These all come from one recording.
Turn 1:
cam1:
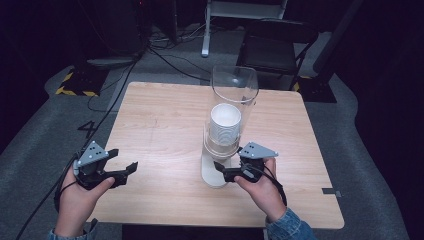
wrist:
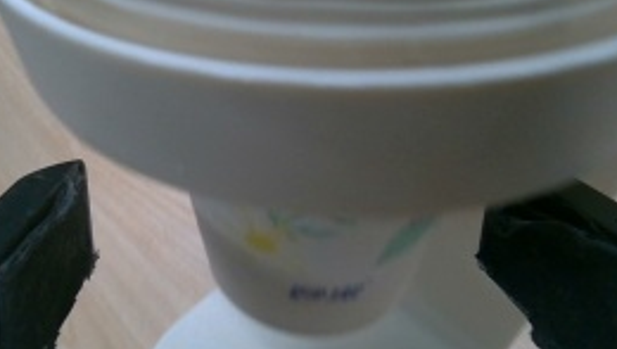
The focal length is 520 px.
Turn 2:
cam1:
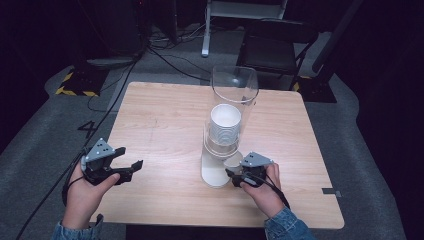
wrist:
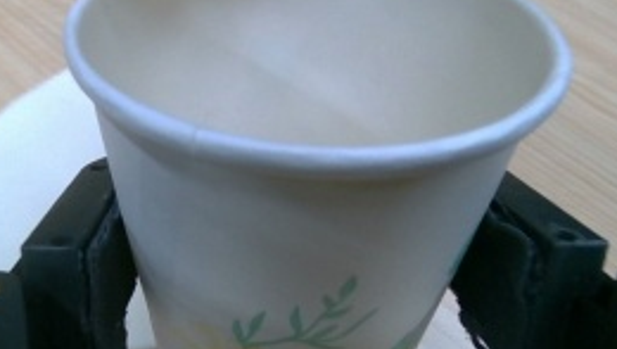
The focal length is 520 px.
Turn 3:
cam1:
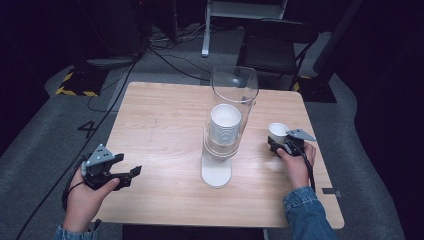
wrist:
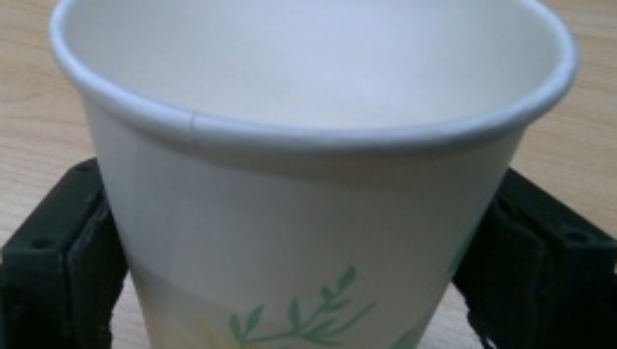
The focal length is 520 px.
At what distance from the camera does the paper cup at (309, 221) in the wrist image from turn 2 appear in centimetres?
Seen from the camera, the paper cup at (309, 221) in the wrist image from turn 2 lies at a depth of 5.4 cm.
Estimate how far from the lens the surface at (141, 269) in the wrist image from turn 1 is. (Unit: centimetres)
The distance between the lens and the surface at (141, 269) in the wrist image from turn 1 is 24.2 cm.
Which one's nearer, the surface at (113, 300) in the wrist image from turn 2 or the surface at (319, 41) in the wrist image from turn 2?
The surface at (113, 300) in the wrist image from turn 2 and the surface at (319, 41) in the wrist image from turn 2 differ in depth, and the closer of them is the surface at (113, 300) in the wrist image from turn 2.
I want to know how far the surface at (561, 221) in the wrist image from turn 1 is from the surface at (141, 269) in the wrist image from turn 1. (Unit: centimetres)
Measured in 3D, the distance from the surface at (561, 221) in the wrist image from turn 1 to the surface at (141, 269) in the wrist image from turn 1 is 20.2 cm.
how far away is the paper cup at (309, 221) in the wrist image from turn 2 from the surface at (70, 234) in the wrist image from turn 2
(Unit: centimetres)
The distance of the surface at (70, 234) in the wrist image from turn 2 from the paper cup at (309, 221) in the wrist image from turn 2 is about 3.5 cm.
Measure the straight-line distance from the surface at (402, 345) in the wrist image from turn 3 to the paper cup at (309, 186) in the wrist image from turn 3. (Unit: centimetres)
A straight line from the surface at (402, 345) in the wrist image from turn 3 to the paper cup at (309, 186) in the wrist image from turn 3 would be 3.9 cm long.
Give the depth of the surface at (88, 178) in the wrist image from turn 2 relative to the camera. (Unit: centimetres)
The range from the camera to the surface at (88, 178) in the wrist image from turn 2 is 8.3 cm.
